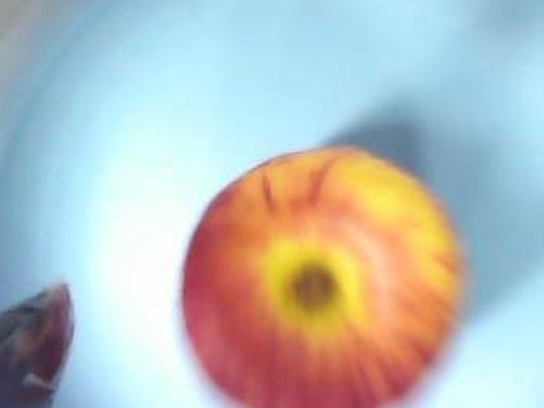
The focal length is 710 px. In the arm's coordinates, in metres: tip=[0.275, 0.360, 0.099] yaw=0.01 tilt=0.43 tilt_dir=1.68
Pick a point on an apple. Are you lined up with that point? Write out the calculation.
Apple: pixel (322, 281)
Spot straight below the gripper: (327, 293)
Error right in the picture ~ -0.001 m
Error up in the picture ~ 0.002 m
Picture right, in the arm's axes = (cos(yaw), sin(yaw)) = (cos(0.01), sin(0.01)) = (1.000, 0.010)
Picture up, in the arm's axes = (-sin(yaw), cos(yaw)) = (-0.010, 1.000)
Move = error right * picture right + error up * picture up = -0.001 * (1.000, 0.010) + 0.002 * (-0.010, 1.000) = (-0.001, 0.002) m
Target = tip + move = (0.275, 0.360) + (-0.001, 0.002) = (0.274, 0.362) m
Distance to move = sqrt((-0.001)**2 + 0.002**2) = 0.002 m
Lined up (within 0.02 m)? 0.002 < 0.02, so yes
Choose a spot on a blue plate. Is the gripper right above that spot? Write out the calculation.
Blue plate: pixel (281, 27)
Spot straight below the gripper: (327, 293)
Error right in the picture ~ -0.016 m
Error up in the picture ~ 0.071 m
Picture right, in the arm's axes = (cos(yaw), sin(yaw)) = (cos(0.01), sin(0.01)) = (1.000, 0.010)
Picture up, in the arm's axes = (-sin(yaw), cos(yaw)) = (-0.010, 1.000)
Move = error right * picture right + error up * picture up = -0.016 * (1.000, 0.010) + 0.071 * (-0.010, 1.000) = (-0.017, 0.071) m
Target = tip + move = (0.275, 0.360) + (-0.017, 0.071) = (0.258, 0.431) m
Distance to move = sqrt((-0.017)**2 + 0.071**2) = 0.073 m
Lined up (within 0.02 m)? 0.073 >= 0.02, so no
